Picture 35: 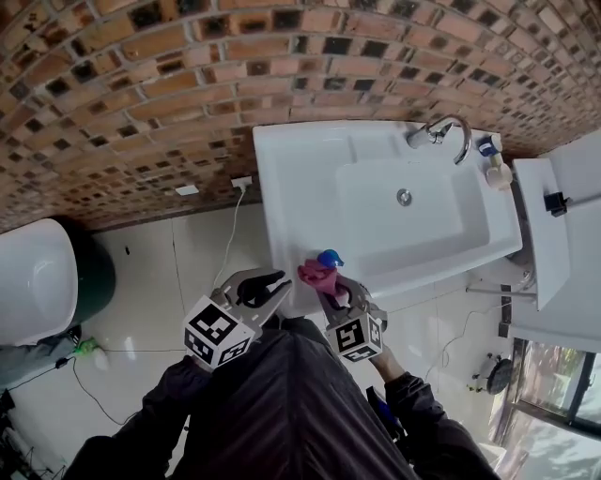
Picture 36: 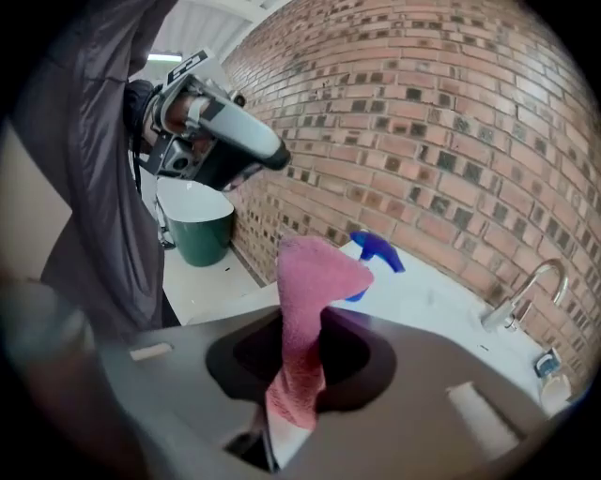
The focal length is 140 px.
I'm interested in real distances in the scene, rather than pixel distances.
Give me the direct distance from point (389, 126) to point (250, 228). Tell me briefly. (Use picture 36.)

Best guess: 104.4 centimeters.

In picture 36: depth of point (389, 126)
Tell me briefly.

It's 32.9 centimeters away.

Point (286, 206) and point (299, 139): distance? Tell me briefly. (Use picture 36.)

My estimate is 32.9 centimeters.

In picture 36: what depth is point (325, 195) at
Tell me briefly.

Approximately 55.3 centimeters.

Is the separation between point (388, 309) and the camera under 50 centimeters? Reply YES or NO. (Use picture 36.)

YES.

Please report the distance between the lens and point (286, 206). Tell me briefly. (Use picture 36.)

Looks like 72.5 centimeters.

